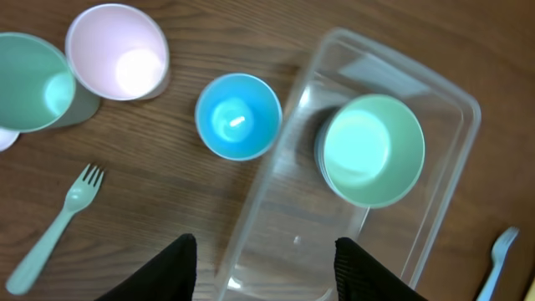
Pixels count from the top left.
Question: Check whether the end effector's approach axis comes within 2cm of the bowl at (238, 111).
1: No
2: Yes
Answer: 1

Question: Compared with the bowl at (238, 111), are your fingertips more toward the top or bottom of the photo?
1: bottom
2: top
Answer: 1

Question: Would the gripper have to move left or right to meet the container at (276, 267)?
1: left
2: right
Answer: 2

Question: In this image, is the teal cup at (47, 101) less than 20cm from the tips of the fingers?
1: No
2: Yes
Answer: 1

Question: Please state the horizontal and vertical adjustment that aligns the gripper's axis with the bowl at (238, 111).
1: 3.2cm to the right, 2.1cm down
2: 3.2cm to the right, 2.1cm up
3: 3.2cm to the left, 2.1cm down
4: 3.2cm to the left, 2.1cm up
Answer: 3

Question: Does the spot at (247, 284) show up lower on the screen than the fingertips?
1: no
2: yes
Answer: 2

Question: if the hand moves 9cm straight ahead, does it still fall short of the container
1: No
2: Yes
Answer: 2

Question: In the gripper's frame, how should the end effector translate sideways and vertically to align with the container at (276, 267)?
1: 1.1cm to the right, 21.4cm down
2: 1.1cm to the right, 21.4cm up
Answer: 1

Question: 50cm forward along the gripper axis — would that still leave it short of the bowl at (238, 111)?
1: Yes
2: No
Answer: 2

